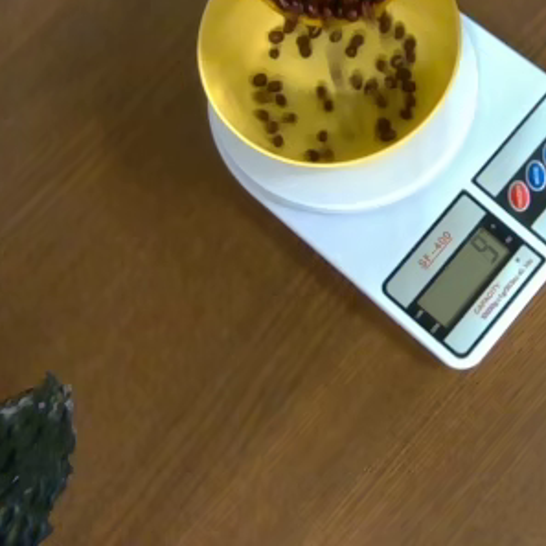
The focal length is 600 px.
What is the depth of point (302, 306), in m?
0.327
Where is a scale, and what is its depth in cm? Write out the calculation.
Pixel: (449, 223)
Edge pixels: (325, 257), (508, 49)
Size in pixels = sqrt((508 - 325)^2 + (257 - 49)^2) = 277 px
Real size ≈ 15.1 cm
Depth = focal length * real size / size in pixels = 600 * 15.1 / 277 = 32.7 cm
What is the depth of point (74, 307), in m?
0.336
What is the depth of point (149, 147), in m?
0.355
